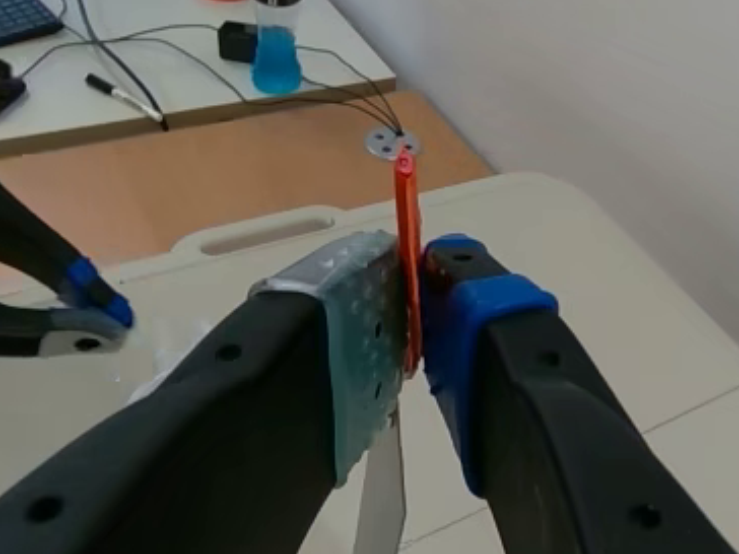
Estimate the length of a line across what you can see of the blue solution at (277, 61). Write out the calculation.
Physical size ≈ 9.2 cm
Opposite edges: (277, 27), (277, 94)
Size in the image = 94 - 27 = 67 px
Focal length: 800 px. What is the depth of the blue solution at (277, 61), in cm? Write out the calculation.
Distance from the camera = focal length * physical size / size in the image = 800 * 9.2 / 67 = 109.9 cm
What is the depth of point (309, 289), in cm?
10.3
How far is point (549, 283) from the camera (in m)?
0.621
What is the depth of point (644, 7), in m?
0.795
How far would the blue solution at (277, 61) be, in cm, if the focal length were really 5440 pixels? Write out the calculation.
Distance from the camera = focal length * physical size / size in the image = 5440 * 9.2 / 67 = 747.0 cm
